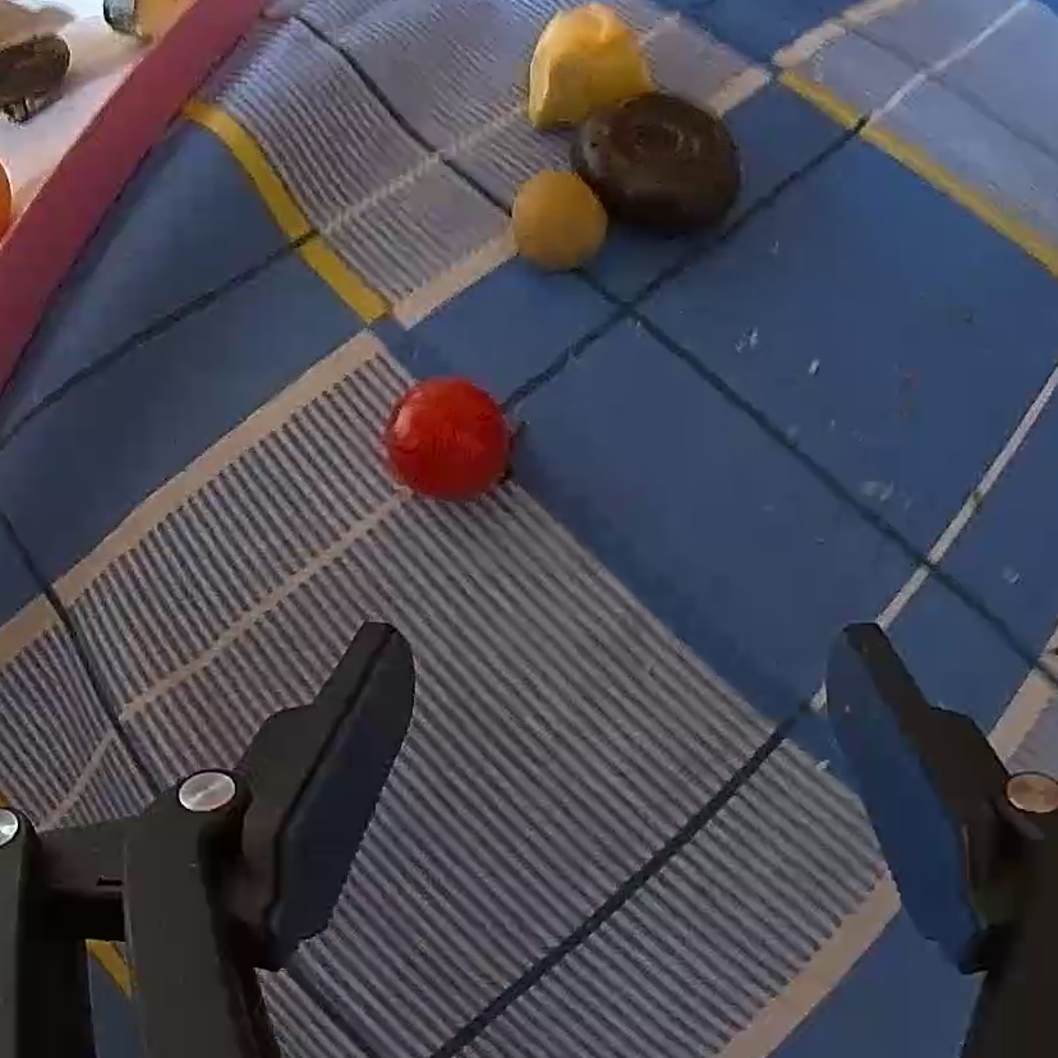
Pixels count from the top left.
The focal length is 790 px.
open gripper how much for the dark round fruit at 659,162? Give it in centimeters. 4.4 cm
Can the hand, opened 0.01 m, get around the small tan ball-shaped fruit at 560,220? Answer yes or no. No
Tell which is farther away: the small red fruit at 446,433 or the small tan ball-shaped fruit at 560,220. The small tan ball-shaped fruit
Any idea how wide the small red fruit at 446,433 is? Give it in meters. 0.026 m
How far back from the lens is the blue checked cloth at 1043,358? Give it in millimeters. 194 mm
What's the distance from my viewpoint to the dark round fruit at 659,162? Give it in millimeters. 193 mm
